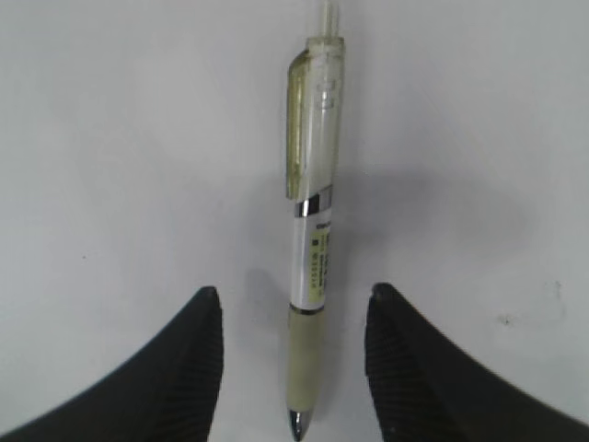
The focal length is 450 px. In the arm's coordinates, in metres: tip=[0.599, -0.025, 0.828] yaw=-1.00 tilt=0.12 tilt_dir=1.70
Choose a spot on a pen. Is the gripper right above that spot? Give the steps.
Pen: pixel (316, 73)
Going straight down, the gripper lands at: (298, 254)
Offset right in the image ~ 0.005 m
Offset up in the image ~ 0.055 m
Image right, in the arm's axes = (cos(yaw), sin(yaw)) = (cos(-1.00), sin(-1.00)) = (0.540, -0.841)
Image up, in the arm's axes = (-sin(yaw), cos(yaw)) = (0.841, 0.540)
Move = offset right * image right + offset up * image up = 0.005 * (0.540, -0.841) + 0.055 * (0.841, 0.540) = (0.049, 0.025) m
Goal = tip + move = (0.599, -0.025) + (0.049, 0.025) = (0.648, 0.000) m
Distance to move = sqrt(0.049**2 + 0.025**2) = 0.055 m
Lined up (within 0.02 m)? 0.055 >= 0.02, so no
